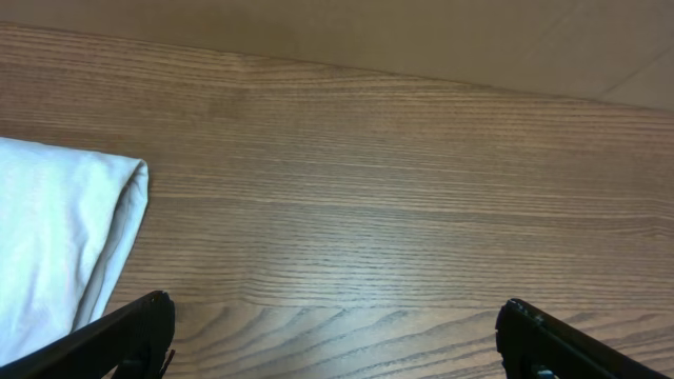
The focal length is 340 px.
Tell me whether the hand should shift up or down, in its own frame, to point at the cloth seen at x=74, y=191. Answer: down
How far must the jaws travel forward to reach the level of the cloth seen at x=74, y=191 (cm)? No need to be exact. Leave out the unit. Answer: 14
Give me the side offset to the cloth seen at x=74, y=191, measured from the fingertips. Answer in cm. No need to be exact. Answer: left 18
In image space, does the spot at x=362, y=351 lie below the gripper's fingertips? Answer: yes
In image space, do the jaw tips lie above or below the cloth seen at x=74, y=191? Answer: below
